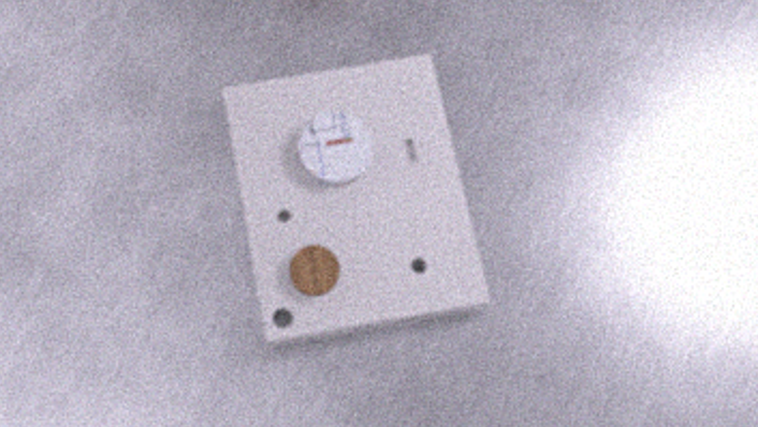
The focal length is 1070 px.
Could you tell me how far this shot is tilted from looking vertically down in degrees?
about 17°

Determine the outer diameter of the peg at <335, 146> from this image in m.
about 0.05 metres

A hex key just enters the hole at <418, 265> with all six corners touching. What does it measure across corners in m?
about 0.01 metres

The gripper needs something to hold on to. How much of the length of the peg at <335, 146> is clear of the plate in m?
about 0.01 metres

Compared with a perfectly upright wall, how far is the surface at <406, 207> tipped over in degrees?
about 90°

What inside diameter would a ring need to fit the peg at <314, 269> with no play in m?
about 0.03 metres

